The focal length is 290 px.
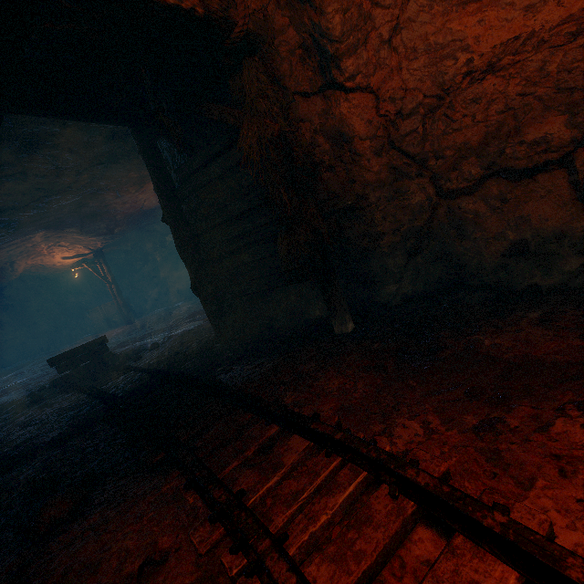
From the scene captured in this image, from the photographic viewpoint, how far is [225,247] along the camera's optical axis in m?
5.30

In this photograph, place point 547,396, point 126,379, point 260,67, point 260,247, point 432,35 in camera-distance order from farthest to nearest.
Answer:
point 126,379, point 260,247, point 260,67, point 432,35, point 547,396

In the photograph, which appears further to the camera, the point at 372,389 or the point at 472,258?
the point at 472,258

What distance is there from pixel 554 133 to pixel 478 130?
0.65 metres

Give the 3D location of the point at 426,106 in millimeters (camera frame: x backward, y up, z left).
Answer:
(-3268, 2078, -1506)

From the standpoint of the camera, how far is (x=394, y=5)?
9.80 ft

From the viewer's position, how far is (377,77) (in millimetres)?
3289

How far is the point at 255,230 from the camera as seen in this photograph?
5184 mm

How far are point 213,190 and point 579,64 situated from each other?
15.5ft

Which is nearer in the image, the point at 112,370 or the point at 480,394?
the point at 480,394

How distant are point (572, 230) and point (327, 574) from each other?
3635mm

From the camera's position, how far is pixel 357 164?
3752 mm

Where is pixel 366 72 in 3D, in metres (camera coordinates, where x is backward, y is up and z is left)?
(-3.25, 2.44, -0.83)

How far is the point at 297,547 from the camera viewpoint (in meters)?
1.40

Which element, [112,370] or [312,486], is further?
[112,370]

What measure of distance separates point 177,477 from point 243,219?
369 centimetres

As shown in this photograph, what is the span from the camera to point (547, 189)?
9.79 feet

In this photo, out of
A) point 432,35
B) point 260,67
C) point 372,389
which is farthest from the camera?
point 260,67

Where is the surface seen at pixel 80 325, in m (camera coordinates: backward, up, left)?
(-22.33, -2.55, 16.15)

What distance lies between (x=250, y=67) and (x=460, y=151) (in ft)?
8.60

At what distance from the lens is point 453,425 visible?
197 cm

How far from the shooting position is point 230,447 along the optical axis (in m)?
2.32

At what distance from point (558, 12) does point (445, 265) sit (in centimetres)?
252
